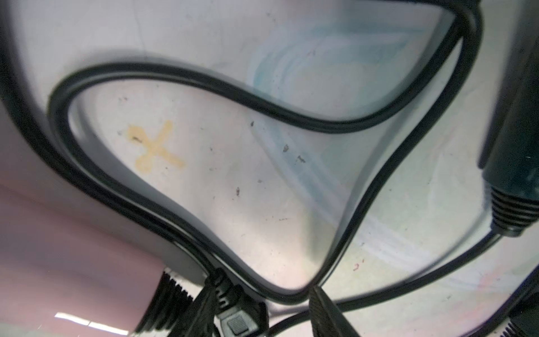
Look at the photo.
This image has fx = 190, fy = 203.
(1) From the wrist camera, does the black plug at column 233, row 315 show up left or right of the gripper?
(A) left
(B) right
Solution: A
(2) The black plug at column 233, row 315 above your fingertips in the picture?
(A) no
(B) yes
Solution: A
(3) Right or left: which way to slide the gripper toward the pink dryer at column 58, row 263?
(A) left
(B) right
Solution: A
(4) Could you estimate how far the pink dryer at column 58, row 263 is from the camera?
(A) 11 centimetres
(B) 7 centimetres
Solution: B
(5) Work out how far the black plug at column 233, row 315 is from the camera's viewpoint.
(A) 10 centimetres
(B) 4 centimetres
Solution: A
